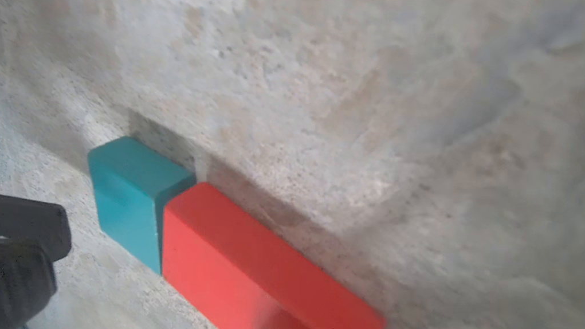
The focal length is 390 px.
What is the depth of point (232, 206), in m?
0.107
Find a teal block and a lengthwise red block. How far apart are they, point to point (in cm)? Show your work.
Teal block: at (136, 178), depth ≈ 10.8 cm
Lengthwise red block: at (277, 305), depth ≈ 9.1 cm
Difference in the image plane ≈ 4.9 cm
Depth difference = 10.8 − 9.1 = 1.7 cm
Distance = √(difference in the image plane² + depth difference²) = √(4.9² + 1.7²) = 5.2 cm
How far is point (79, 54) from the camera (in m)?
0.131
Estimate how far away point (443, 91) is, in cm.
6.8
